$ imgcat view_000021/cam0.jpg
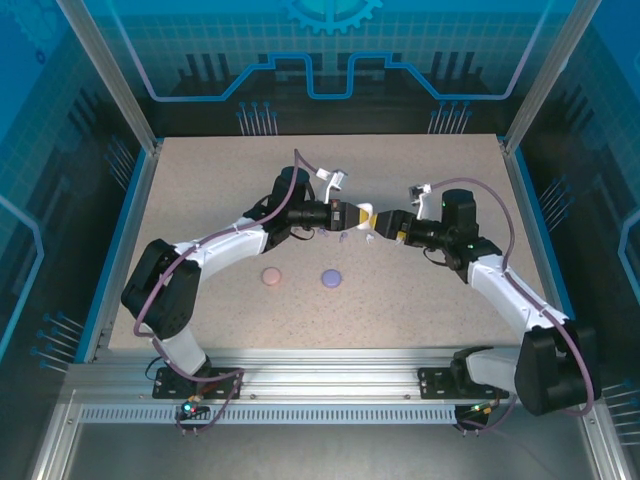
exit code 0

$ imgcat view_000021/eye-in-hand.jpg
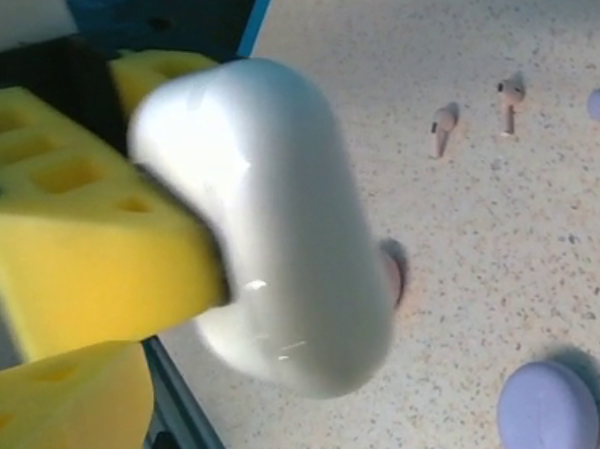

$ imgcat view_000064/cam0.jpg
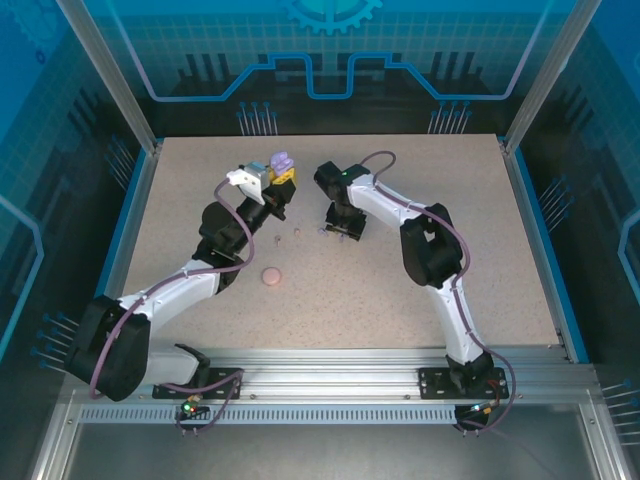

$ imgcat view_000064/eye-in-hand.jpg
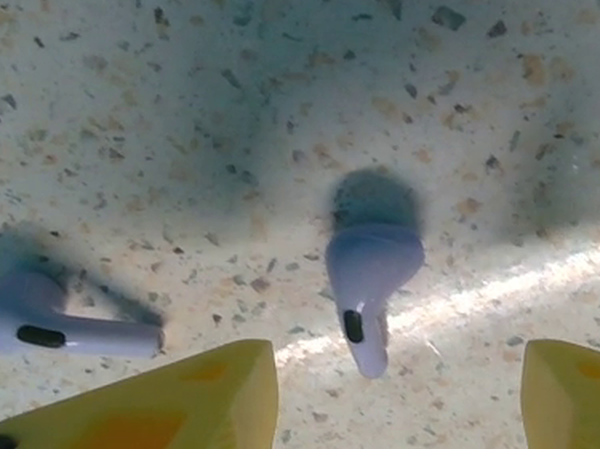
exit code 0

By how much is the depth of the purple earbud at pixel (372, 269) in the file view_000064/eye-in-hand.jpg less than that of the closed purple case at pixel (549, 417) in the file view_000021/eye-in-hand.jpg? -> 169 millimetres
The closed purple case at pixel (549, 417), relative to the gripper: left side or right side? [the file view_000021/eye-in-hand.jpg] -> Right
